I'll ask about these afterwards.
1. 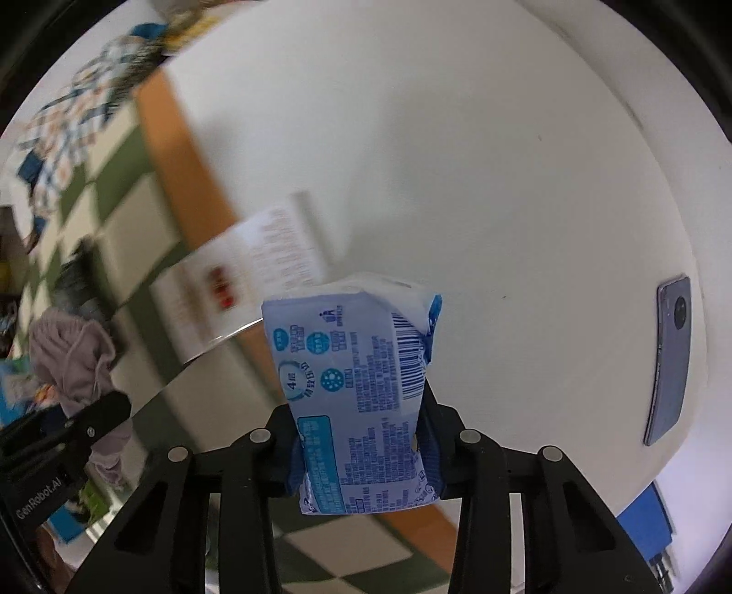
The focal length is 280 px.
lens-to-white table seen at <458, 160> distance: 0.14 m
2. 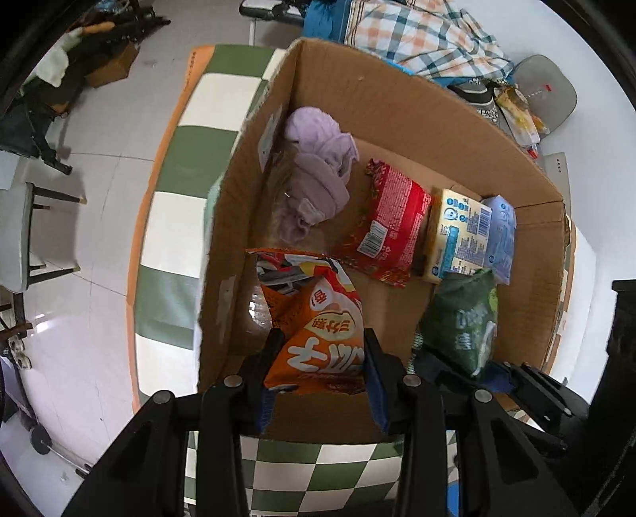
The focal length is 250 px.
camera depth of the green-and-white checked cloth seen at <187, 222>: 0.20 m
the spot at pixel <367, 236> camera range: 0.20 m
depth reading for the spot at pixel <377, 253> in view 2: 0.20 m
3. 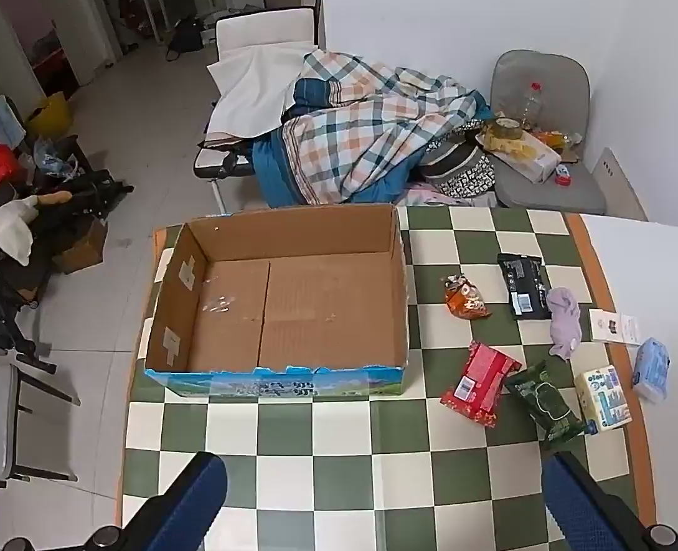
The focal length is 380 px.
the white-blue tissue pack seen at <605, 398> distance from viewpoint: 0.42 m
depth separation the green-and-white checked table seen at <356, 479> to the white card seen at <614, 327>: 0.08 m
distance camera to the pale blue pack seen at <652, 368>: 0.44 m
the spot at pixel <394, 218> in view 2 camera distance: 0.20 m
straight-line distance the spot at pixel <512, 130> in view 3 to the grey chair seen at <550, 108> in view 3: 0.21 m
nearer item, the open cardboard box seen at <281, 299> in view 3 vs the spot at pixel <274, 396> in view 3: the spot at pixel <274, 396> in view 3
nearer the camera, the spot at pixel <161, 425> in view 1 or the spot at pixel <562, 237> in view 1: the spot at pixel <562, 237> in view 1
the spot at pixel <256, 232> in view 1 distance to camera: 0.14 m
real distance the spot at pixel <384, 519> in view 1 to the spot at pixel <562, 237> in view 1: 0.22 m
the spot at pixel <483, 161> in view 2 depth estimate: 0.19 m
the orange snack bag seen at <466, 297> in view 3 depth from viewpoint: 0.53 m
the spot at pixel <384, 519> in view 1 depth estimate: 0.16 m
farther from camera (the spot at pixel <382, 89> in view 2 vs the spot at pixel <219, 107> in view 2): the spot at pixel <219, 107> in view 2
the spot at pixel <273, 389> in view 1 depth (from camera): 0.15 m
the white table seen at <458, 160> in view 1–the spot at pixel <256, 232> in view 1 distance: 0.12 m
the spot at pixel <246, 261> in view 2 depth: 0.20 m
